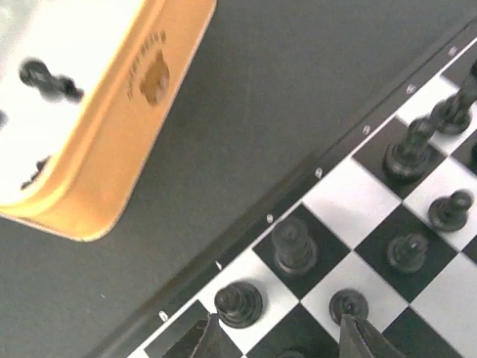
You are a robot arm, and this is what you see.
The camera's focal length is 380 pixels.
Query: quick check: the board at (347, 198) left or right of the tool tip
Tell me briefly.
Result: Right, judging by the image.
Query: What's the sideways correction so the jaws line up with the tin at (132, 103)? [mm] Tell me briefly.
Result: Approximately 69 mm to the left.
Query: Tell me whether the hand should shift up or down, as the wrist camera sees it, to point at the tin at (132, 103). Tell me briefly.
Result: Up, toward the tin at (132, 103).
